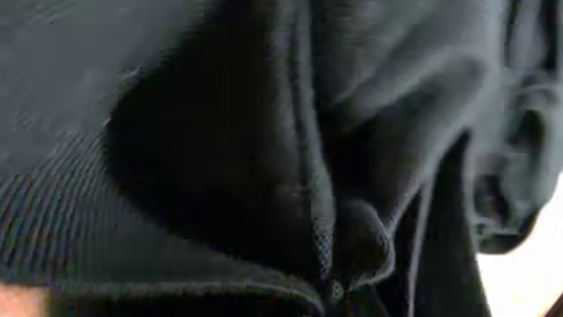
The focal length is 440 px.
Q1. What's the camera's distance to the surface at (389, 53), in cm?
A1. 14.4

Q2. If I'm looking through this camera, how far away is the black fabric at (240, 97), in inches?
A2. 4.4

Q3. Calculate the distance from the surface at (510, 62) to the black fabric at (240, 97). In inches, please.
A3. 6.6

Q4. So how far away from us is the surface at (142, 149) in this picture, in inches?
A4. 4.3

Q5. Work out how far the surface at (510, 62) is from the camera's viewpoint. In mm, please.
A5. 213

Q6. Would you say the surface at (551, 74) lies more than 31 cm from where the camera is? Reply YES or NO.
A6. NO

